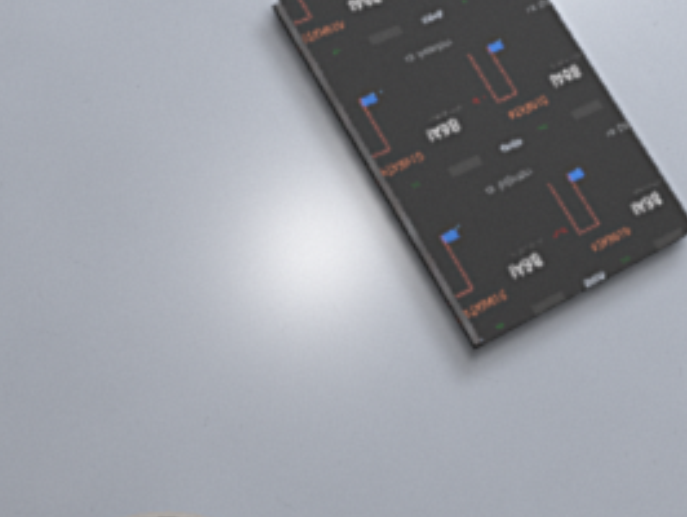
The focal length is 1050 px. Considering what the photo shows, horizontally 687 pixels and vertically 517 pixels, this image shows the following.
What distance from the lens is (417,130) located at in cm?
54.9

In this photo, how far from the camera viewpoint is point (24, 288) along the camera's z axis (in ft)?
1.58

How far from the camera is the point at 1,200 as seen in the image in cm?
49.4

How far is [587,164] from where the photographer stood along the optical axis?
1.862ft

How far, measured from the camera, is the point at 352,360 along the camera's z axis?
0.51 m

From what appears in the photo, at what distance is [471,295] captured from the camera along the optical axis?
52.3 centimetres

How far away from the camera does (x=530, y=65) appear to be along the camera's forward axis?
0.58 m
